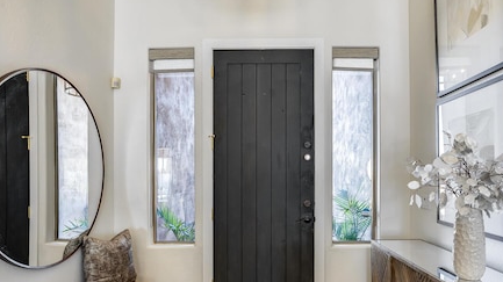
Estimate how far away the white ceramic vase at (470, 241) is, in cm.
148.4
